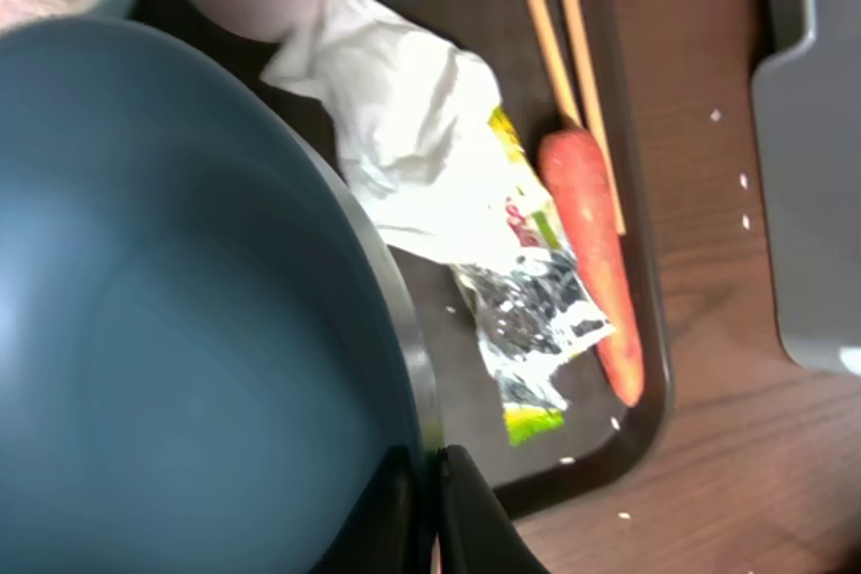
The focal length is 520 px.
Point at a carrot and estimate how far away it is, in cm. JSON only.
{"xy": [574, 174], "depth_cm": 22.0}
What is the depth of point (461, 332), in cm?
24.1
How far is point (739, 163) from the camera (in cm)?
27.8
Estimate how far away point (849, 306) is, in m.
0.257
